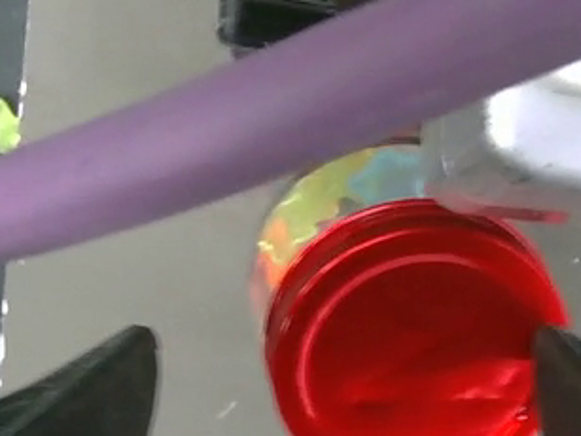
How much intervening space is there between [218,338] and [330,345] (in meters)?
0.155

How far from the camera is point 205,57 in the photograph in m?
0.259

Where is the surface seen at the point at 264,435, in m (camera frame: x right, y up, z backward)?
(-0.011, -0.091, -0.311)

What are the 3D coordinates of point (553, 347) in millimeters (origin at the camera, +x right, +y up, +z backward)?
(49, -24, -134)

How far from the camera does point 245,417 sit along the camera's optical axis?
30.9 centimetres

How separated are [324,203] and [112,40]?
0.377 feet

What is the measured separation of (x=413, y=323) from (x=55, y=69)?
17.1 centimetres

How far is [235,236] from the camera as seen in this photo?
28.0 cm

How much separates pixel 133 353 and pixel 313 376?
0.037 m

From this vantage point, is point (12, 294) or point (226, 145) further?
point (12, 294)

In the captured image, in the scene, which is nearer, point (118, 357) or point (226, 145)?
point (226, 145)

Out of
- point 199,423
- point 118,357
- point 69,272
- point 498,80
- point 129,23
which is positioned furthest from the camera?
point 199,423

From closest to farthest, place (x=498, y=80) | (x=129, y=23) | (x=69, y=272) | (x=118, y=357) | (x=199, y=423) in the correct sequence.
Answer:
(x=498, y=80), (x=118, y=357), (x=129, y=23), (x=69, y=272), (x=199, y=423)

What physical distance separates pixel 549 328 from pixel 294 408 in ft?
0.177

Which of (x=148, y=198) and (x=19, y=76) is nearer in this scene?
(x=148, y=198)

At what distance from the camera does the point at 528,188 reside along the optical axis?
0.291 feet

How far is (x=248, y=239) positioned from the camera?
0.921 ft

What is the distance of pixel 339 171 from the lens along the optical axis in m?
0.188

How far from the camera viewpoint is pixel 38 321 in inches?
11.67

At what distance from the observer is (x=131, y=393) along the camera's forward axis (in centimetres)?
13.2

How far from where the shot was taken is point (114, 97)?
264 mm

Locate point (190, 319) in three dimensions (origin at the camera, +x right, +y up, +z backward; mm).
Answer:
(-39, -40, -293)
